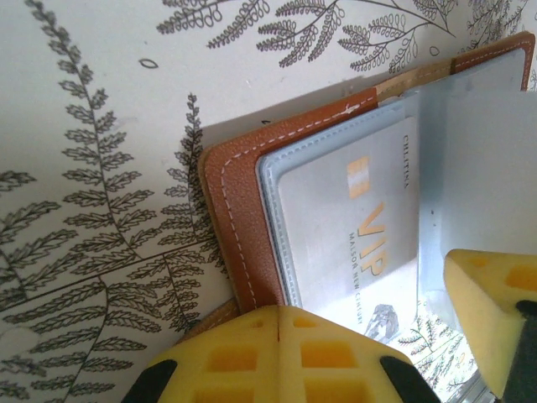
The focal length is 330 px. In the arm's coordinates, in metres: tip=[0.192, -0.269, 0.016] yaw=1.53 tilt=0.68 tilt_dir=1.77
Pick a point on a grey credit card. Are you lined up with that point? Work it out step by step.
Grey credit card: at (351, 218)
Spot straight below the gripper: (266, 312)
Error right in the image ≈ 0.025 m
Error up in the image ≈ 0.027 m
Image right, in the arm's axes = (cos(yaw), sin(yaw)) = (cos(1.53), sin(1.53)) = (0.041, 0.999)
Image up, in the arm's axes = (-sin(yaw), cos(yaw)) = (-0.999, 0.041)
Move = error right * image right + error up * image up = 0.025 * (0.041, 0.999) + 0.027 * (-0.999, 0.041) = (-0.026, 0.026) m
Target = tip + move = (0.192, -0.269) + (-0.026, 0.026) = (0.166, -0.243) m
Distance to move = sqrt((-0.026)^2 + 0.026^2) = 0.037 m
Lined up (within 0.02 m)? 0.037 >= 0.02, so no
